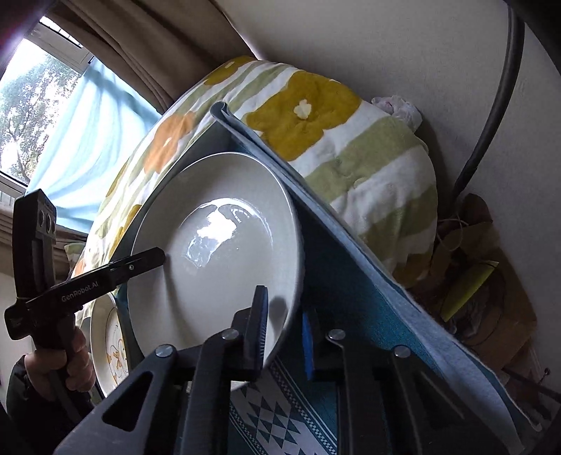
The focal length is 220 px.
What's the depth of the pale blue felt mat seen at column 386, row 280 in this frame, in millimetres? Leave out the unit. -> 72
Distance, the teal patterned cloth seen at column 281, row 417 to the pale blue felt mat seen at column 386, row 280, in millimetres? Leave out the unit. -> 118
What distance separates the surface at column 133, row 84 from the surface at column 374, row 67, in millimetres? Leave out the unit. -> 1043
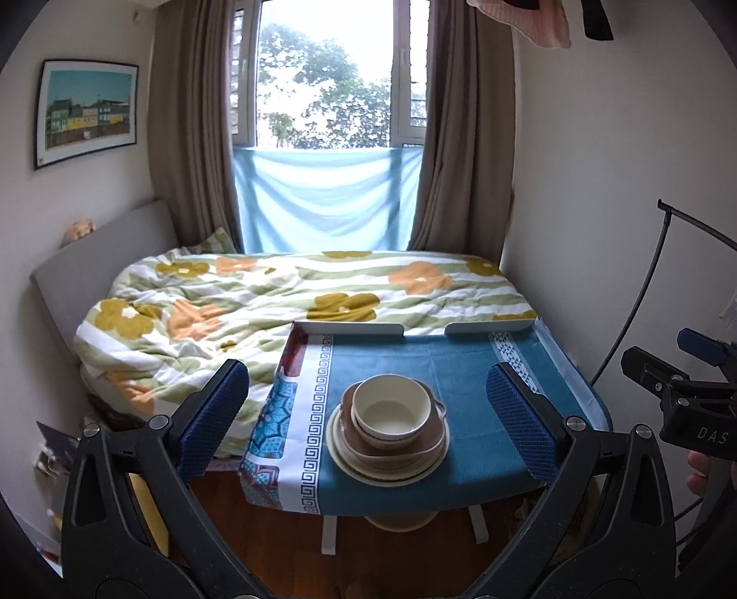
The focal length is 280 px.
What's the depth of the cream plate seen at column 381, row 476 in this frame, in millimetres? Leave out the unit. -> 329
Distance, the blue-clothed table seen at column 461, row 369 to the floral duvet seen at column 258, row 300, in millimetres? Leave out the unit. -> 877
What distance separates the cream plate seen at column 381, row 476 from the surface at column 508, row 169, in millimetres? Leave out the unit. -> 1595
